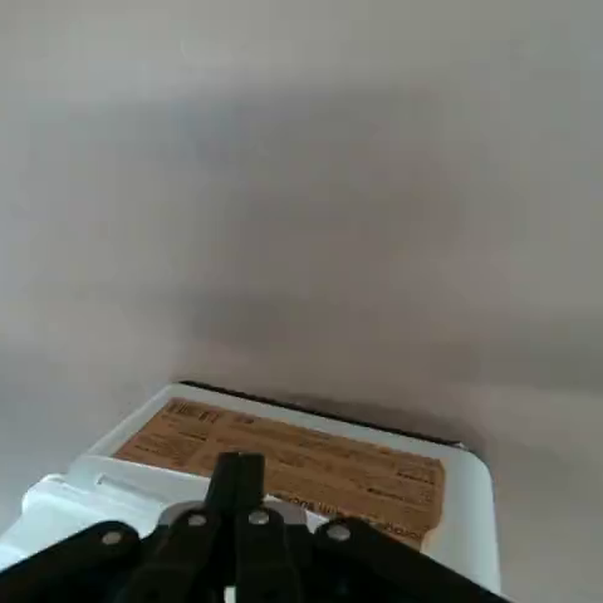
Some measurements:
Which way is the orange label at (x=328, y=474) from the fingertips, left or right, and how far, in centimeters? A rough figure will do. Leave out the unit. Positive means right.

4

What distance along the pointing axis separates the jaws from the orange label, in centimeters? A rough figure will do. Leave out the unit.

7

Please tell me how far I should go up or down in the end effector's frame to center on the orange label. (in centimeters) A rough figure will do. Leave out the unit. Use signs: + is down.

3

